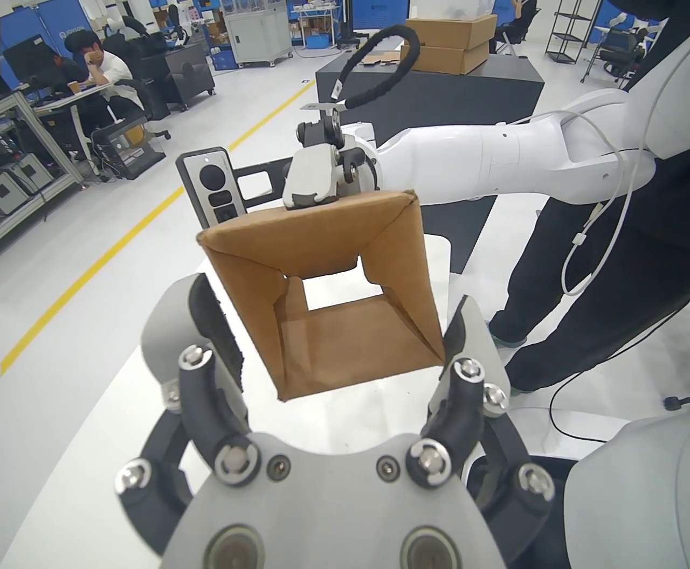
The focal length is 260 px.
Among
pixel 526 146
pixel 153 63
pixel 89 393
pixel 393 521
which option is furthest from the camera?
pixel 153 63

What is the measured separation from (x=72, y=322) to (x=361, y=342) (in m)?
1.992

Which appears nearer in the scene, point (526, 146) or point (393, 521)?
point (393, 521)

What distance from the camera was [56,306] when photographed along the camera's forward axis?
1.469 m

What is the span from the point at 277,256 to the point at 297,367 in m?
0.054

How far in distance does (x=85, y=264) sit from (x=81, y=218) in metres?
0.704

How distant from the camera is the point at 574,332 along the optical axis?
64.5 centimetres

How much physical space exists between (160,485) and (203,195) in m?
0.180

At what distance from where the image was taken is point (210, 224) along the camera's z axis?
19.6 cm

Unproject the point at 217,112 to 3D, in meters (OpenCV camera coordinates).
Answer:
(-1.581, -2.317, 3.292)

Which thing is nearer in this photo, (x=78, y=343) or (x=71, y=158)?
(x=78, y=343)

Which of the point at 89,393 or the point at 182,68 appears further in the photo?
the point at 182,68

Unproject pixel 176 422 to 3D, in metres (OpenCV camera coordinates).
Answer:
(-0.050, 0.042, 0.077)

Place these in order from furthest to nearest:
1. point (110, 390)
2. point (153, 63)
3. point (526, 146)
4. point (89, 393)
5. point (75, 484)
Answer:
point (153, 63) → point (89, 393) → point (110, 390) → point (75, 484) → point (526, 146)

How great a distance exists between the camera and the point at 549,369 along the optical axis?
788 millimetres

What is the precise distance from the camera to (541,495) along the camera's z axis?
6.0cm

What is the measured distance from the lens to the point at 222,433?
66 millimetres

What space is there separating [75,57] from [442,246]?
3.588 meters

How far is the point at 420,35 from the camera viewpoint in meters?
0.737

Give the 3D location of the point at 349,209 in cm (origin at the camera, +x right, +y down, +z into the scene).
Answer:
(0.4, -2.6, 8.7)

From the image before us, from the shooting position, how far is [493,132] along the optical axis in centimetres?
25.4

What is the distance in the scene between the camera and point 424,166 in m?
0.263

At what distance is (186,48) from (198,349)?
4847mm
